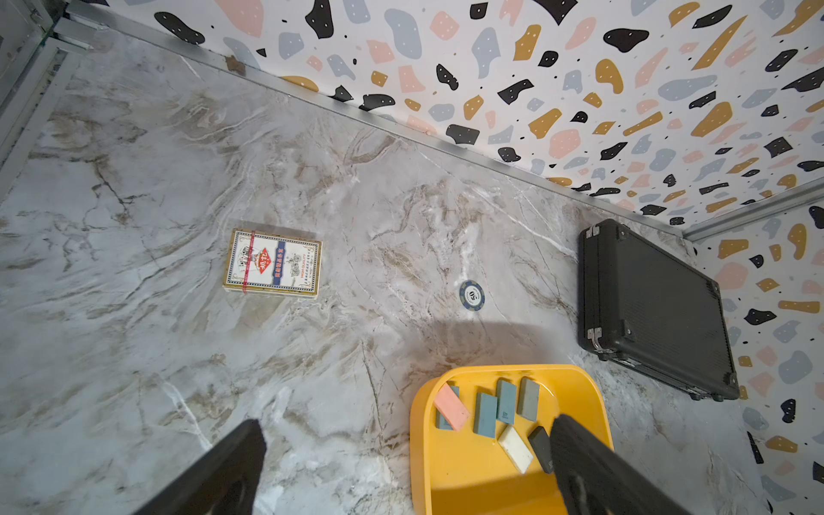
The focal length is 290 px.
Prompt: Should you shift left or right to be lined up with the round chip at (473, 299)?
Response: Right

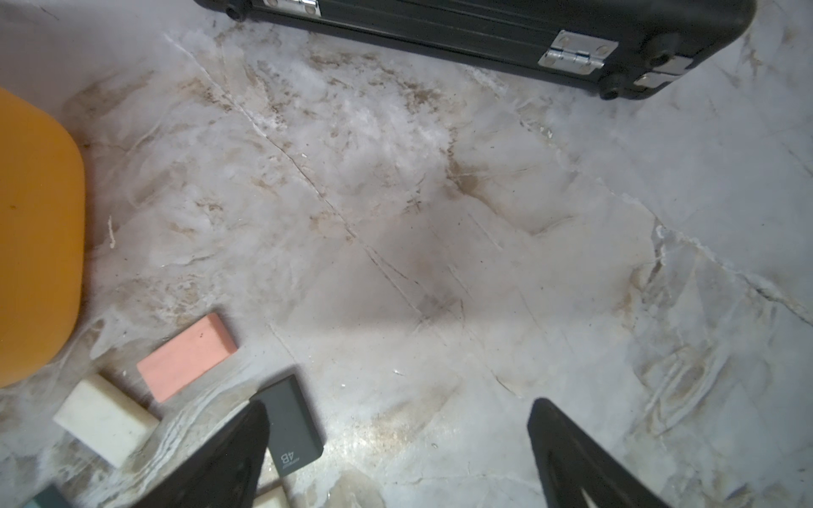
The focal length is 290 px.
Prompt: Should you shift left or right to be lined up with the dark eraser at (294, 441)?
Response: Left

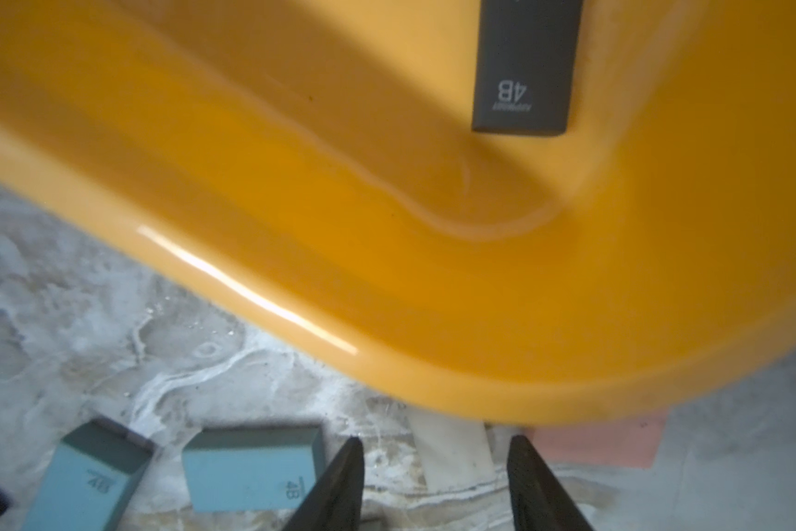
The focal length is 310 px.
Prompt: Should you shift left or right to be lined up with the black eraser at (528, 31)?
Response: Right

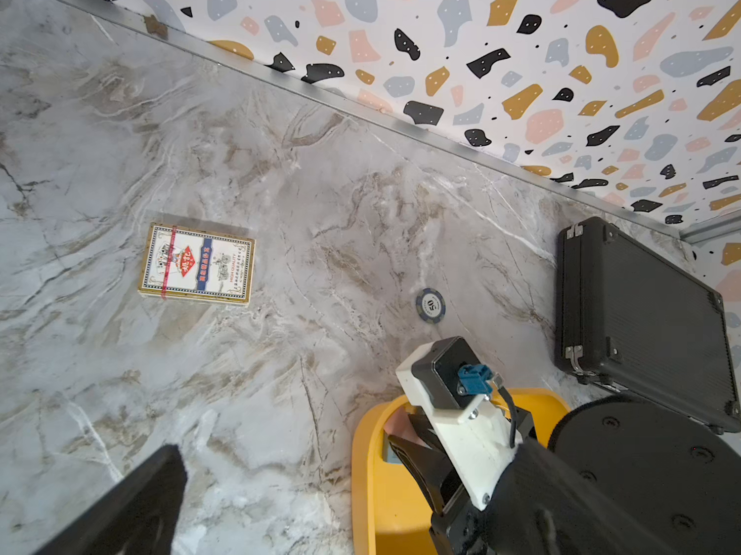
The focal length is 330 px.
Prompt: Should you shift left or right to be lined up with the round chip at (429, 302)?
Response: Right

